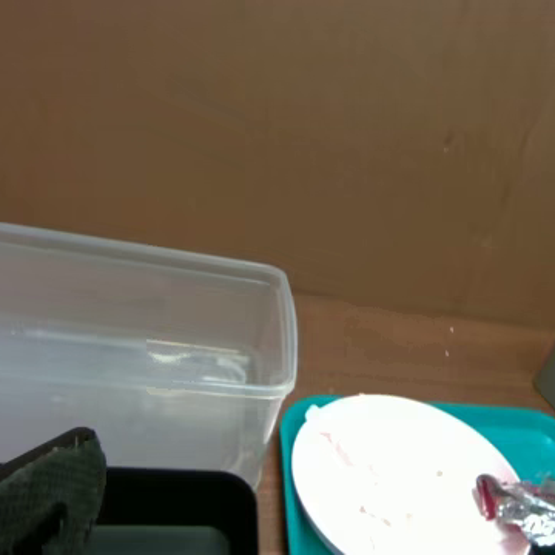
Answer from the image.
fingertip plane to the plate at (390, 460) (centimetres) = 23
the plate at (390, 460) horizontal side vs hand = right
